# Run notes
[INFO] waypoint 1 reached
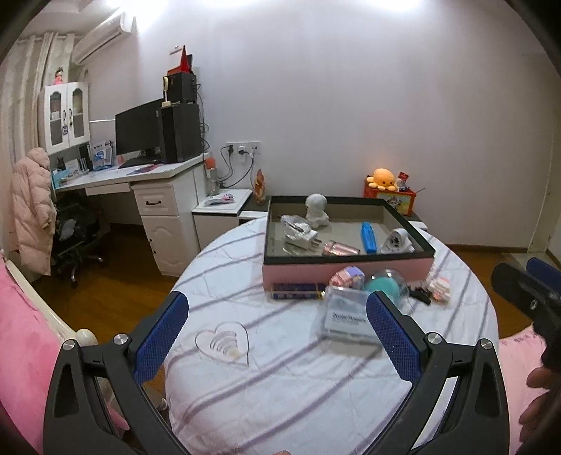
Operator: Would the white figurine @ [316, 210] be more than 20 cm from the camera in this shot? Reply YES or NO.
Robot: YES.
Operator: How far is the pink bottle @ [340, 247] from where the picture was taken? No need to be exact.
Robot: 32 cm.
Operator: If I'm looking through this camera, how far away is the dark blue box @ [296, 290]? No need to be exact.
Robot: 29 cm.
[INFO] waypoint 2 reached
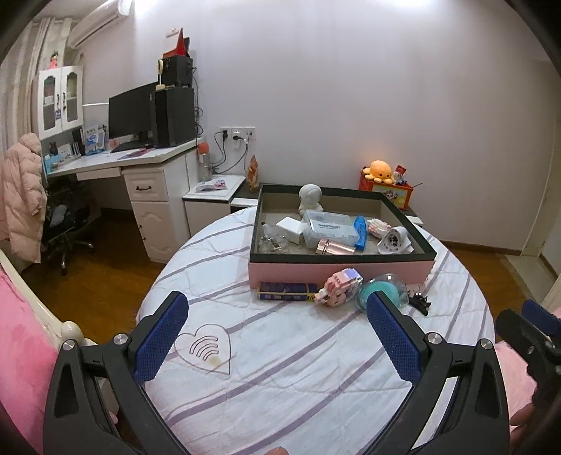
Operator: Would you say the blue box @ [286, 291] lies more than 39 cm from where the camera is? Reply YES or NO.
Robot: NO.
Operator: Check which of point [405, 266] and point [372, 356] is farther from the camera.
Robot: Point [405, 266].
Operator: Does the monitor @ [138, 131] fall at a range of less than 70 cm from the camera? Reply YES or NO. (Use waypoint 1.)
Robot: NO.
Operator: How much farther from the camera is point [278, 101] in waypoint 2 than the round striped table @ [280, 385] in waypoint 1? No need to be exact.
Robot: 102 cm.
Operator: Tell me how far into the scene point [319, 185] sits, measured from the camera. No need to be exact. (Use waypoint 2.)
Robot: 146 cm.
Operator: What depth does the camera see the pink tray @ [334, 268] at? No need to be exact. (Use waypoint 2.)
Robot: 27 cm.
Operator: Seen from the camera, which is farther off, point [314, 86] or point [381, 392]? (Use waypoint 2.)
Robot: Point [314, 86].
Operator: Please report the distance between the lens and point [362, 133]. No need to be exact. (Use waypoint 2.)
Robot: 124 cm.
